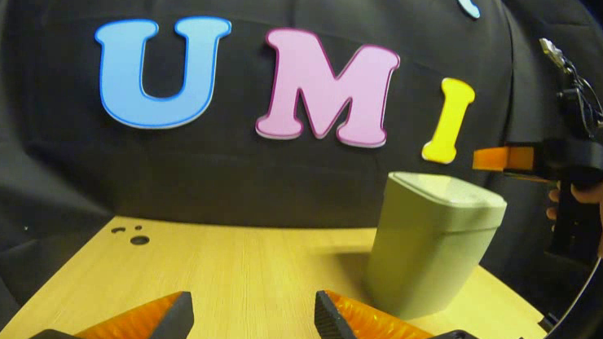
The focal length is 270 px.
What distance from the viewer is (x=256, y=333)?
1.183 feet

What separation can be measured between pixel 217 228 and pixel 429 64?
85.9 cm

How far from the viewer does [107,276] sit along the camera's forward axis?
15.72 inches

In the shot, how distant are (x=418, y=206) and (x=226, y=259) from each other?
454mm

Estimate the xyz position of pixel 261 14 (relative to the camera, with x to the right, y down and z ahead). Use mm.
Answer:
(-75, -430, 527)

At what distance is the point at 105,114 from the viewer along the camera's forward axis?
19.52 inches

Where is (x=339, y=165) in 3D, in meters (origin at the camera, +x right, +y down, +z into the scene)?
(0.104, -0.014, 0.706)

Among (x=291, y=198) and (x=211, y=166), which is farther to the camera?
(x=291, y=198)

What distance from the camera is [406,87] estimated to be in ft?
2.22

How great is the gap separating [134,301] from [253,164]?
46.1cm

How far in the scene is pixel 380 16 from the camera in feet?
1.95

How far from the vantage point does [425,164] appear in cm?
77.5

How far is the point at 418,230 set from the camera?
0.40 metres

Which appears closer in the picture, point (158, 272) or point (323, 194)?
point (158, 272)

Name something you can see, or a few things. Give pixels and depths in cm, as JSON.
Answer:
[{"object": "garbage bin", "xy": [428, 251], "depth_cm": 37.6}, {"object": "wooden desktop", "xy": [239, 272], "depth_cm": 53.9}]

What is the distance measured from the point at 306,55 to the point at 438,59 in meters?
0.44

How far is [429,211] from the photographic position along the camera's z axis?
37.6 centimetres

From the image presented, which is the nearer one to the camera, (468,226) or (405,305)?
(468,226)
